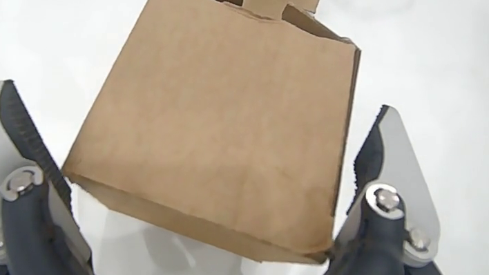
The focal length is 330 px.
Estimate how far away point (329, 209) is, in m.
0.094
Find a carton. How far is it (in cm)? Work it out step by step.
Pixel: (230, 119)
Edges: (114, 62), (345, 144)
Size in the image = sqrt((345 - 114)^2 + (144 - 62)^2) = 245 px
Actual size ≈ 7.7 cm
Distance = focal length * actual size / size in the image = 330 * 7.7 / 245 = 10.4 cm
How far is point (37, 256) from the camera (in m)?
0.069
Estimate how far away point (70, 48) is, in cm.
19.8
